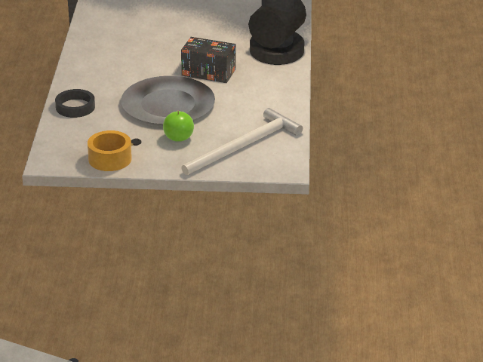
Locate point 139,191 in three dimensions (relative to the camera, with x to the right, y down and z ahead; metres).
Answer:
(-0.342, 0.037, 4.676)

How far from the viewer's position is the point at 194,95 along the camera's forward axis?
3487 millimetres

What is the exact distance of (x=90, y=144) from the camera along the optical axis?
3.220 meters

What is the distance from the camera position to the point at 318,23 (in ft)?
18.612

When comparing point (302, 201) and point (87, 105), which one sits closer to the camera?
point (87, 105)

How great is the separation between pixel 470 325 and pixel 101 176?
141.9cm

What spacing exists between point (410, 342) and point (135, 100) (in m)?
1.166

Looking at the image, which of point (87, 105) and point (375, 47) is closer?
point (87, 105)

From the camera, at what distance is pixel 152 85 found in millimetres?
3517

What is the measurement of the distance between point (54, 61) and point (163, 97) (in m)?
2.012

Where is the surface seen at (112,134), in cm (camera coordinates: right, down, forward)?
(-30.0, -10.8, 326.2)

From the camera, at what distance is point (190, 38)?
11.753 feet

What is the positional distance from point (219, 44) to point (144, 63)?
8.41 inches

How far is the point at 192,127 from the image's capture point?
10.829ft

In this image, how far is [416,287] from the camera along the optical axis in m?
4.259

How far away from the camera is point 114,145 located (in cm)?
327.9

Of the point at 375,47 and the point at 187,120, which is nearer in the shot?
the point at 187,120
